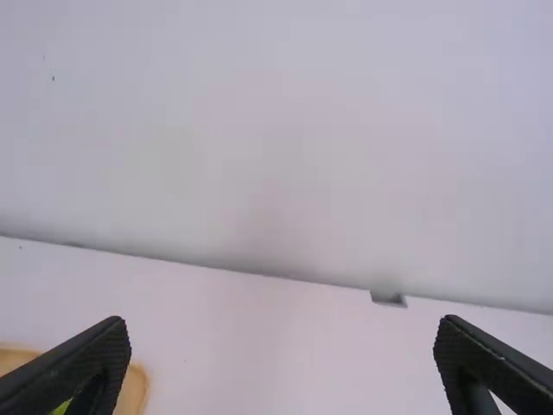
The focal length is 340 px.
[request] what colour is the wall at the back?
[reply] it's a pale greyish white.
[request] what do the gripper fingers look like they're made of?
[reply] they look like they're made of plastic or rubber.
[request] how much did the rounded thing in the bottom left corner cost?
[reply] i can't tell its price from a photo.
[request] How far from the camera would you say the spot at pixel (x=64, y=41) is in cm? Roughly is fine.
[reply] ~43 cm
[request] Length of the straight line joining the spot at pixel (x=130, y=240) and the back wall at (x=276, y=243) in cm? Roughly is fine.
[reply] ~26 cm
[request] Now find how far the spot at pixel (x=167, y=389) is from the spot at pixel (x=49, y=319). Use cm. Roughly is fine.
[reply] ~20 cm
